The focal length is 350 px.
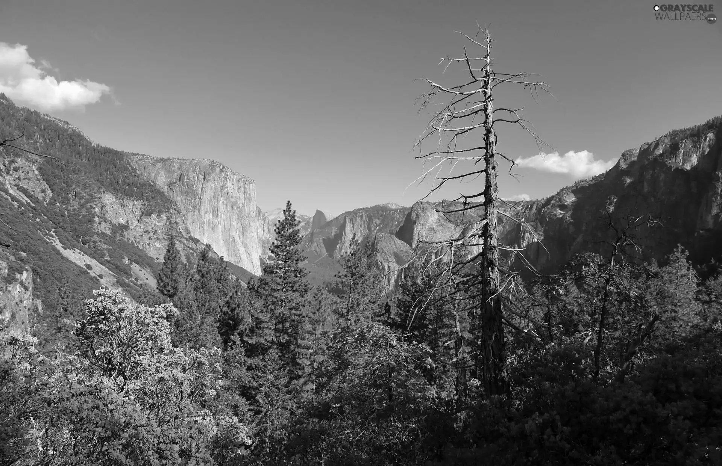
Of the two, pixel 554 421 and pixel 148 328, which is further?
pixel 148 328

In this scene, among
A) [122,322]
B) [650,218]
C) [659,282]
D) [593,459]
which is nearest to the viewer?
[593,459]

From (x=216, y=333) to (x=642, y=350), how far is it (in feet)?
104

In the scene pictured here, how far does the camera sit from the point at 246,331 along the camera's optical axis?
28.6 meters

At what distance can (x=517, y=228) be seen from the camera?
7.22 metres

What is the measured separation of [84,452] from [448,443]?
10053mm

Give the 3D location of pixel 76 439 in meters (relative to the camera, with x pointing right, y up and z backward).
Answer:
(-7.98, -5.80, -9.82)

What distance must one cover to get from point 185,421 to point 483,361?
1007 centimetres

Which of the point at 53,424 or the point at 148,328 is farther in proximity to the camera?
the point at 148,328

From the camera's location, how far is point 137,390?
14047mm

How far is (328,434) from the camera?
9.66 meters

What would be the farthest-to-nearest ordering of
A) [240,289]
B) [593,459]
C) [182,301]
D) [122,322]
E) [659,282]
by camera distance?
[240,289]
[182,301]
[659,282]
[122,322]
[593,459]

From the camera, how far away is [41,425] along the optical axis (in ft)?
39.8

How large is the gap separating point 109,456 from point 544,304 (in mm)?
11136

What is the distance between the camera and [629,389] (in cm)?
405

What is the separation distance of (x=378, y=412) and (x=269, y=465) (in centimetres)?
314

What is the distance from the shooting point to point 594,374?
491 centimetres

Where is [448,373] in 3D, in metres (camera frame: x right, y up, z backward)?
(4.70, -7.58, -18.92)

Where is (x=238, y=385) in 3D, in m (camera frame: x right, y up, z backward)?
(-8.48, -10.56, -24.27)

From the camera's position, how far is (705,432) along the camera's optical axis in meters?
3.36

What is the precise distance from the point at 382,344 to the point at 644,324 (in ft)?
34.6

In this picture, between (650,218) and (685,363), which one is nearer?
(685,363)

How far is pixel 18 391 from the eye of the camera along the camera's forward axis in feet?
39.8
